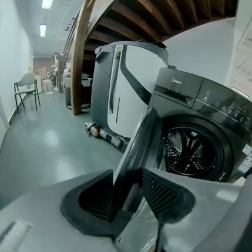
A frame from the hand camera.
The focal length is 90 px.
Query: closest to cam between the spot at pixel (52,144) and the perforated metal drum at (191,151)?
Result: the perforated metal drum at (191,151)
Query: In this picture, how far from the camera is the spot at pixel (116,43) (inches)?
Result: 22.0in
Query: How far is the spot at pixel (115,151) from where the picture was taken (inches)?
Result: 38.2in
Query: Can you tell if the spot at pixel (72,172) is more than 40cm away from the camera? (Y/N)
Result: Y
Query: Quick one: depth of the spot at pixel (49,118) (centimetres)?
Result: 124.0cm
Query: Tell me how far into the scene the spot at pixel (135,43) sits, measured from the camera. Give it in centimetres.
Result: 50.4cm
